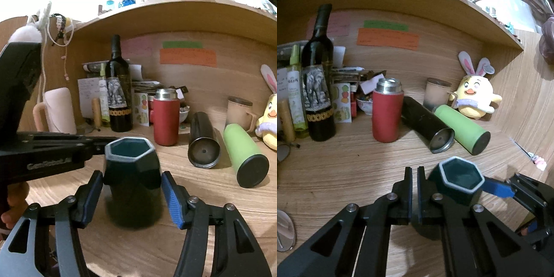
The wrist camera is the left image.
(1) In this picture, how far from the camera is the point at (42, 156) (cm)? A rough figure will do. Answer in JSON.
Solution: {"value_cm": 6}
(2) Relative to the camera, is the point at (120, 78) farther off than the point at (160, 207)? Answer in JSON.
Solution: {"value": true}
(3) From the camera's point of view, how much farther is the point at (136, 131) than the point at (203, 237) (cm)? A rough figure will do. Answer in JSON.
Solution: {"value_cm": 35}
